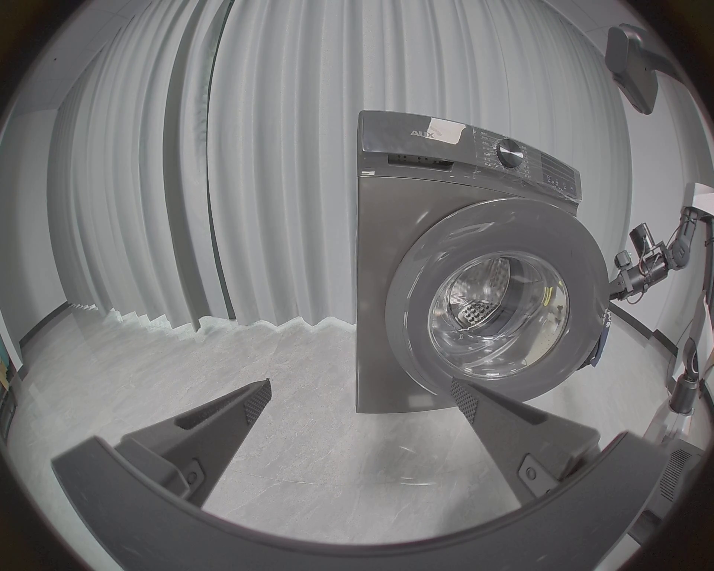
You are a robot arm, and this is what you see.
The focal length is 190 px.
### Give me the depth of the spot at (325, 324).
roughly 111.0cm

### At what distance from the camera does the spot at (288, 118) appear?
roughly 65.3cm

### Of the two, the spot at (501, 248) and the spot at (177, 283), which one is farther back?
the spot at (177, 283)

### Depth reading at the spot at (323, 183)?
roughly 79.0cm

